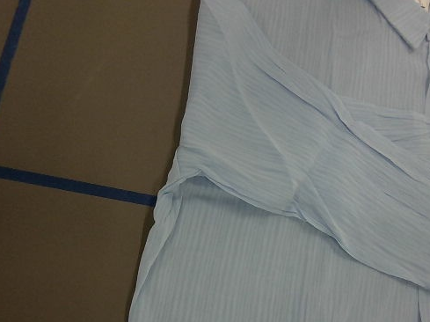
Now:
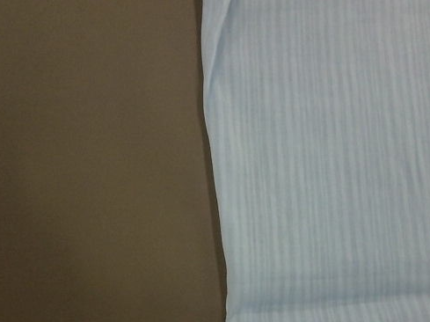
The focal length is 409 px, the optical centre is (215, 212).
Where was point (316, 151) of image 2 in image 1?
out of view
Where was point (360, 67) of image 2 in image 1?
[239, 302]
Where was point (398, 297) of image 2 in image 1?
out of view
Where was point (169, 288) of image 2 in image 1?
out of view
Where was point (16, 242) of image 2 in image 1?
out of view
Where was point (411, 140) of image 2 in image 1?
out of view
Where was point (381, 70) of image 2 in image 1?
[251, 308]
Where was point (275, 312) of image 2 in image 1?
out of view
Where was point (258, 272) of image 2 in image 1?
out of view
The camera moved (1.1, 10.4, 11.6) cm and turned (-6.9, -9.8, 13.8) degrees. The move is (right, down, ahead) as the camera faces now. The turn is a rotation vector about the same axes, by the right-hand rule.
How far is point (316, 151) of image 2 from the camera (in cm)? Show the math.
Match in image 1: out of view, so can't triangulate
Estimated depth ≈ 22.5 cm
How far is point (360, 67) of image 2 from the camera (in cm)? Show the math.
Match in image 1: (239, 302)
Lens distortion: small
Corrected for the turn = (239, 302) rotated by (6.9, 9.8, -13.8) degrees = (324, 237)
Parallax in y = 237 - 67 = 170 px
Pixels from centre = 237 - 212 = 25 px
Depth = (focal length × move down - pixels from centre × move ahead) / parallax = (409 × 10.4 - 25 × 11.6) / 170 = (4253.6 - 290) / 170 = 3963.6 / 170 = 23.3 cm
